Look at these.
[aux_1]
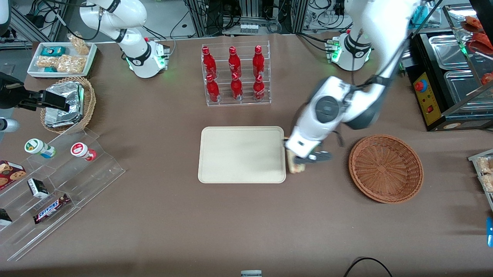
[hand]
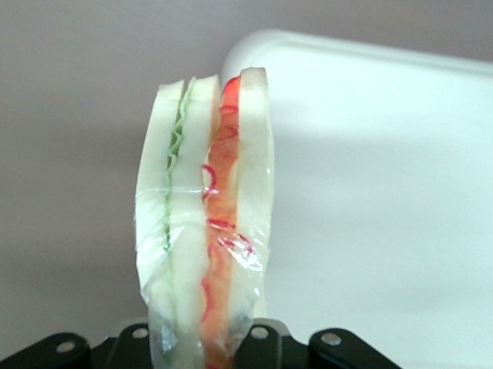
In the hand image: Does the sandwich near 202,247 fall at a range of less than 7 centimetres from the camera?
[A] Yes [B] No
[B] No
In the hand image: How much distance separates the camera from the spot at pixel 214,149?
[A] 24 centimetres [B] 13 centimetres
[B] 13 centimetres
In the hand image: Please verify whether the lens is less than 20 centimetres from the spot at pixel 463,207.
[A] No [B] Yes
[A] No
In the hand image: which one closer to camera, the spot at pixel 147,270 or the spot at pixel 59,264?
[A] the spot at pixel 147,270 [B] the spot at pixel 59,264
[A] the spot at pixel 147,270
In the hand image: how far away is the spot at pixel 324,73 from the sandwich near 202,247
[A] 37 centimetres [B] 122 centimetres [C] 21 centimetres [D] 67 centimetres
[C] 21 centimetres
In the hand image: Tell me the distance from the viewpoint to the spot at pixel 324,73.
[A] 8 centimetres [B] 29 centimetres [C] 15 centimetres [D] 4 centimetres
[B] 29 centimetres
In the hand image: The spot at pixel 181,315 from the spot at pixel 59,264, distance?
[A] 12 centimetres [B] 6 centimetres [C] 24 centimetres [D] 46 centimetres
[C] 24 centimetres
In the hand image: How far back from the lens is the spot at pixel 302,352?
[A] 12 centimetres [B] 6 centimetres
[A] 12 centimetres
